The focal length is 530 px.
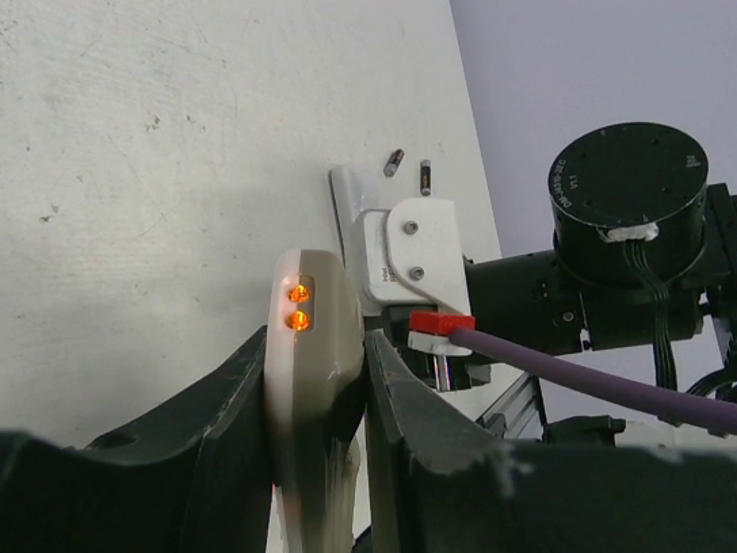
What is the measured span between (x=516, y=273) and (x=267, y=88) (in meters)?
0.206

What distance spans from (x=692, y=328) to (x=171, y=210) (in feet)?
0.838

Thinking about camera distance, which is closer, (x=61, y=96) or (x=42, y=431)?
(x=42, y=431)

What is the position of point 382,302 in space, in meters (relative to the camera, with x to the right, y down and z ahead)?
(0.005, 0.010, 0.212)

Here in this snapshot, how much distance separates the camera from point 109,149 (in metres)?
0.237

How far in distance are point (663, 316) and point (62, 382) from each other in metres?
0.251

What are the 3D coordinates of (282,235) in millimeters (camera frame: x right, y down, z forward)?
(-56, -27, 342)

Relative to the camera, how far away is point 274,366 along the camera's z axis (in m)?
0.106

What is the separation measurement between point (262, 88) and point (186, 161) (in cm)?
10.0

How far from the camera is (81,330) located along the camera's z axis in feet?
0.692

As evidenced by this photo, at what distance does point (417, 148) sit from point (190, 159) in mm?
348

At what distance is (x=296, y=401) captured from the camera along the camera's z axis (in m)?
0.104

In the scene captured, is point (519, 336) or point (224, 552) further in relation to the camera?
point (519, 336)

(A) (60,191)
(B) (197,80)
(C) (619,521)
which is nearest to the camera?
(C) (619,521)

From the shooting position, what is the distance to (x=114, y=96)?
245 mm

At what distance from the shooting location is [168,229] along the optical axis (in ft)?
0.856

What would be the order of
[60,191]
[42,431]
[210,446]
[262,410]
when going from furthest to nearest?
[60,191] > [42,431] > [262,410] > [210,446]

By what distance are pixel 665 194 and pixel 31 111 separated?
0.248m

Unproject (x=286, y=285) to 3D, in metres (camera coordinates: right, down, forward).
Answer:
(-0.019, 0.002, 0.120)

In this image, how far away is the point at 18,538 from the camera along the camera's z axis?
0.034 meters

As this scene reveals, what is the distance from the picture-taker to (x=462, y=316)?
217 millimetres

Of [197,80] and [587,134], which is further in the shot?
[197,80]

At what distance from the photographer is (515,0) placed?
0.817m
